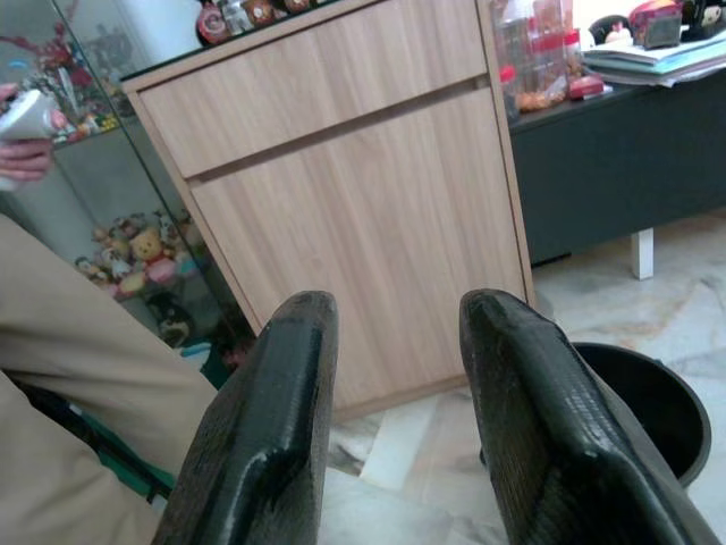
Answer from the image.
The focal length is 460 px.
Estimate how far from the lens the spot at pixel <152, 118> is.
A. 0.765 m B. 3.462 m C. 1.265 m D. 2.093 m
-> A
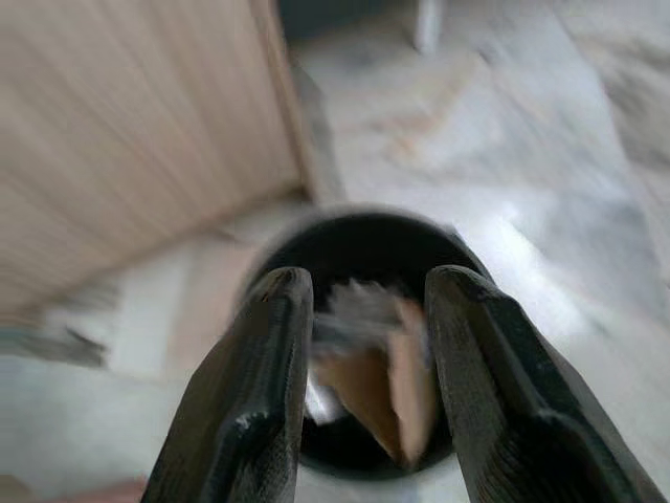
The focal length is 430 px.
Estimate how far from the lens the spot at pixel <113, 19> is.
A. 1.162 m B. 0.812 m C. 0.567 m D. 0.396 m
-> D
